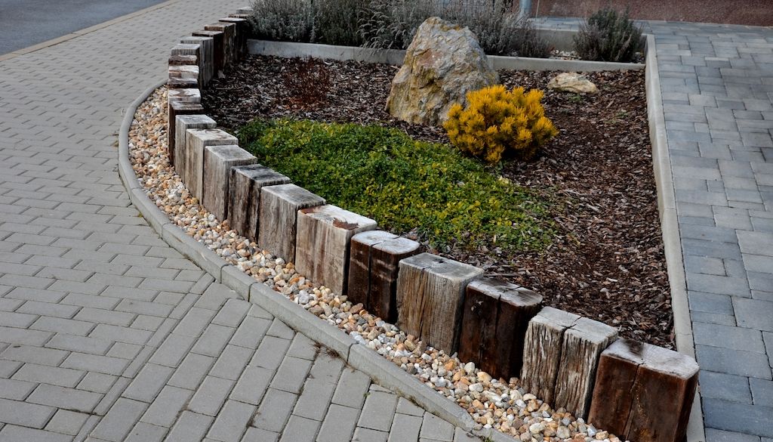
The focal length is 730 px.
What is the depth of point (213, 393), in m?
3.60
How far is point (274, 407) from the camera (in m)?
3.54
